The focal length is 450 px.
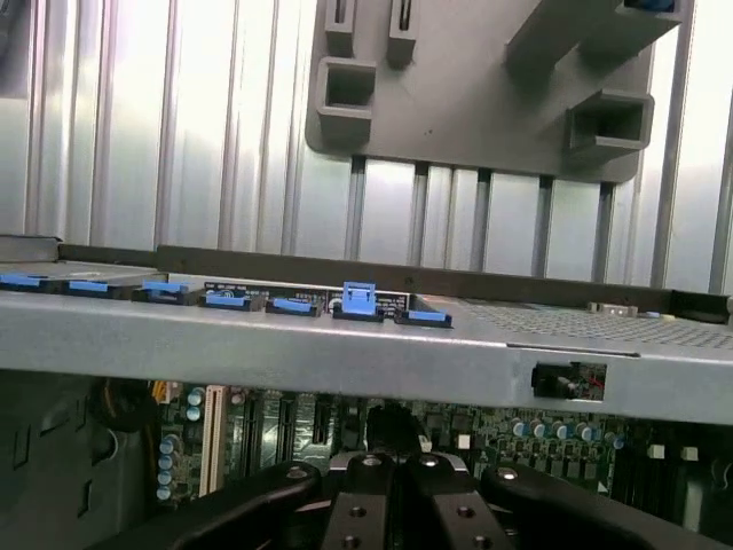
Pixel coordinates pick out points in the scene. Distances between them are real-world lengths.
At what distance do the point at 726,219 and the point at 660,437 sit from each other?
14.7 cm

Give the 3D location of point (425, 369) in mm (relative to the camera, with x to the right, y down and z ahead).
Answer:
(15, 23, 116)

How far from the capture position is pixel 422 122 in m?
0.276

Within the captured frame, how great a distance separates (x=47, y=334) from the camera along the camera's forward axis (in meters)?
0.112

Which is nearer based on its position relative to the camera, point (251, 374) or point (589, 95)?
point (251, 374)

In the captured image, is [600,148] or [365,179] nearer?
[600,148]

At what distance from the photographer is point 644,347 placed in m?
0.132

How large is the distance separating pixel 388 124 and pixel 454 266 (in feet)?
0.317

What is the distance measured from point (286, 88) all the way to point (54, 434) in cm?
22.0

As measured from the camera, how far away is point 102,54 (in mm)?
273

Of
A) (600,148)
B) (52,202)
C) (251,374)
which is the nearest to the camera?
(251,374)

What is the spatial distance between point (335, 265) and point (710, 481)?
255 mm

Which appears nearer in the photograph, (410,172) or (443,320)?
(443,320)

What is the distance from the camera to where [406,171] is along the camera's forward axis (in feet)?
0.928

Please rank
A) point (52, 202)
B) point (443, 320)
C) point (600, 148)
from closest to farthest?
point (443, 320) < point (600, 148) < point (52, 202)

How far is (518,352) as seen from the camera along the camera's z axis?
0.385 ft

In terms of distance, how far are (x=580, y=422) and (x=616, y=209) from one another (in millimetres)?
137

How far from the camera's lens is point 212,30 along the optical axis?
27.6cm

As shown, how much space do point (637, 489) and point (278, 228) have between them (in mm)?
272

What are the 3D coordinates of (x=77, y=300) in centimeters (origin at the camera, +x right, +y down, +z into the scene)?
(-8.1, 0.6, 12.5)

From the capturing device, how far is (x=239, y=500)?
0.088 m

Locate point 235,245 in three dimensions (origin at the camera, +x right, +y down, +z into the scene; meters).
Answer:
(-0.081, -0.021, 0.280)

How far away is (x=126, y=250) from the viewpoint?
0.898 feet
